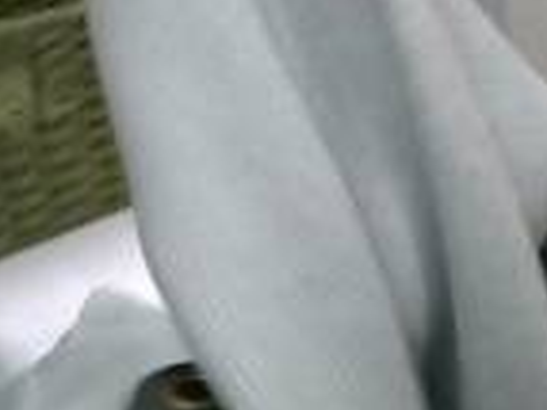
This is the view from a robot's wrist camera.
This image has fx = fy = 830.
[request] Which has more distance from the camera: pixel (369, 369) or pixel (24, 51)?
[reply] pixel (24, 51)
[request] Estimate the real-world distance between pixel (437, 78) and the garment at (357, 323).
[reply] 24 millimetres
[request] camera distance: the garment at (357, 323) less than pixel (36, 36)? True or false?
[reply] true
